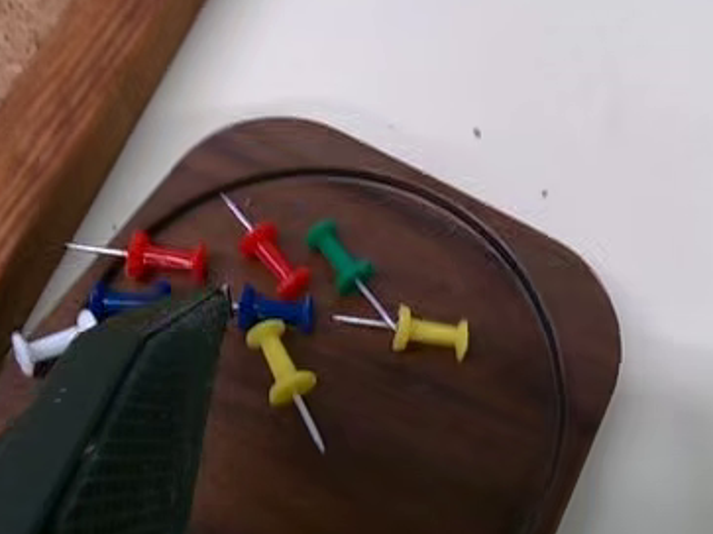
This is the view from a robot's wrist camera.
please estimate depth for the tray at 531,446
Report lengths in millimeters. roughly 128 millimetres
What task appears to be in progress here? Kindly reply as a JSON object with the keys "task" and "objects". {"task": "picking up or sorting small items with a gripper", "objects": "push pins"}
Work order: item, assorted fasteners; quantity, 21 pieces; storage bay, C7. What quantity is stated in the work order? The work order states a quantity of 21 pieces.
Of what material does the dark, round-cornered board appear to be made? Wood, by appearance
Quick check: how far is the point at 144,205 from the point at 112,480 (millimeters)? roughly 84 millimetres
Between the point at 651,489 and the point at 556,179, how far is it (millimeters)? roughly 68 millimetres
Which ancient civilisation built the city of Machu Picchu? The Inca civilisation
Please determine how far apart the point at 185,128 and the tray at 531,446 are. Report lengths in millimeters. roughly 96 millimetres
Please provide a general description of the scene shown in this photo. Several push pins in various colours lie scattered on a dark wooden board or tray with rounded corners and a curved groove. The board rests on a pale surface, with a strip of brown wood at the upper left. A dark gripper finger extends into view from the lower left.
